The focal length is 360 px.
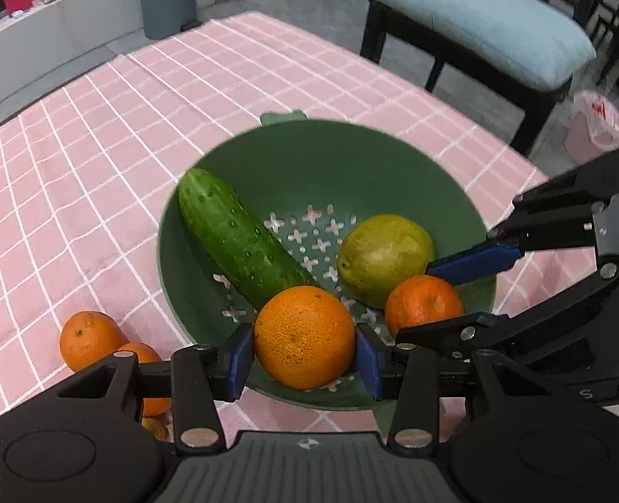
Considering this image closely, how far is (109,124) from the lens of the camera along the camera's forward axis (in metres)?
0.342

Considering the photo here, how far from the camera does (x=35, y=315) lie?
0.220 metres

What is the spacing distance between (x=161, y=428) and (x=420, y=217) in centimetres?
22.3

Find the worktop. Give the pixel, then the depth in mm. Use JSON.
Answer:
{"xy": [63, 174], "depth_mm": 298}

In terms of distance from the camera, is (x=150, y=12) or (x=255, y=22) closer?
(x=255, y=22)

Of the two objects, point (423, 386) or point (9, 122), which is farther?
point (9, 122)

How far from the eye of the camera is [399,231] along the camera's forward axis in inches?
8.54

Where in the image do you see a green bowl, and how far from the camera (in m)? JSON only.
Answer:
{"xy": [414, 154], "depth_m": 0.237}

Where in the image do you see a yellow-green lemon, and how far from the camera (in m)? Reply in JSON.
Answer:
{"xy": [384, 257], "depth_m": 0.214}

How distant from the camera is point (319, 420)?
0.681 feet

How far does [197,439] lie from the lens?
0.060 m

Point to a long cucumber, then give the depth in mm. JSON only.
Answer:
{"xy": [243, 242], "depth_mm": 190}

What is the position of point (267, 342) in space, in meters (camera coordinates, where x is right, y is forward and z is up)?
(-0.017, 0.143, -0.037)

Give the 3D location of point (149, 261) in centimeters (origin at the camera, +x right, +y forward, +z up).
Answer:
(-12.0, 25.6, -0.8)

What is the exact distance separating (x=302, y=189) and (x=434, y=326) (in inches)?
6.54

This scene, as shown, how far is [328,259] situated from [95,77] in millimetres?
410

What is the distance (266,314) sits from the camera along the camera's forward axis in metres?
0.148

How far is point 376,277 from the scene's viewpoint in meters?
0.215

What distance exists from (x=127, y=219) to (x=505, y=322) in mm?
278

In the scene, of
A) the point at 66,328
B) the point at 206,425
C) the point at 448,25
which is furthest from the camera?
the point at 448,25

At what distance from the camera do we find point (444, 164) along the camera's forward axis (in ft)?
1.128

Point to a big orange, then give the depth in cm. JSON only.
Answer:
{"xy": [305, 337], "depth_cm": 13.8}
